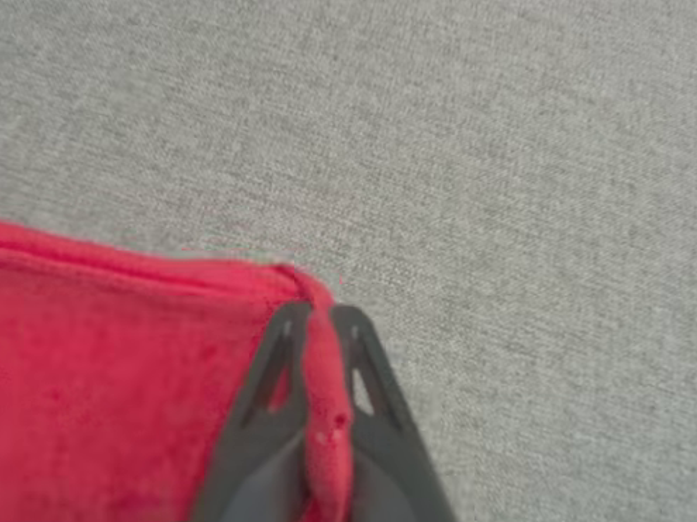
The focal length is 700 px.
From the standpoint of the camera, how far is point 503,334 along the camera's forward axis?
0.507 feet

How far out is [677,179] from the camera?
0.18 metres

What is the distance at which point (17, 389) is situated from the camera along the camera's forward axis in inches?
4.86

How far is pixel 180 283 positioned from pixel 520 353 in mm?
74

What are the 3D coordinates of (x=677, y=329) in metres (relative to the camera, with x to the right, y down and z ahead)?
(0.076, 0.016, 0.166)

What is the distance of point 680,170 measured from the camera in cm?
18.3

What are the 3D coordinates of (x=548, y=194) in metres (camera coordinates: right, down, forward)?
(0.047, -0.016, 0.170)

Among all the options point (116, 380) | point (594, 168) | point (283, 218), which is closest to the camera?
point (116, 380)

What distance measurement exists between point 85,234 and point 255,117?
0.155 feet

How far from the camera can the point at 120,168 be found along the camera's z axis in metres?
0.14

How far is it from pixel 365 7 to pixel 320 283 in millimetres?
76

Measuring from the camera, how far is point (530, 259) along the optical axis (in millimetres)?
163

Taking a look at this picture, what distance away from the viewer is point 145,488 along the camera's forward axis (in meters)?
0.12

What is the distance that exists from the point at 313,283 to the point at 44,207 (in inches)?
2.25

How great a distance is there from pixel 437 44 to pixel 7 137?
0.11 m

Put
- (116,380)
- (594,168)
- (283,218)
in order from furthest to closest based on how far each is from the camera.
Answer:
1. (594,168)
2. (283,218)
3. (116,380)

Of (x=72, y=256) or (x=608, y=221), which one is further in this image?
(x=608, y=221)

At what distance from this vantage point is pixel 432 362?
0.486 ft

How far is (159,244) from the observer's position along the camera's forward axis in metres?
0.14

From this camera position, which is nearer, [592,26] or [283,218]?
[283,218]

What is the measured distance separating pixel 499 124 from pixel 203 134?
7.3 cm

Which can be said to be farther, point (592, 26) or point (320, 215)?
point (592, 26)

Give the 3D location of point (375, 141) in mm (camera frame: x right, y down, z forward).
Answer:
(6, -28, 164)
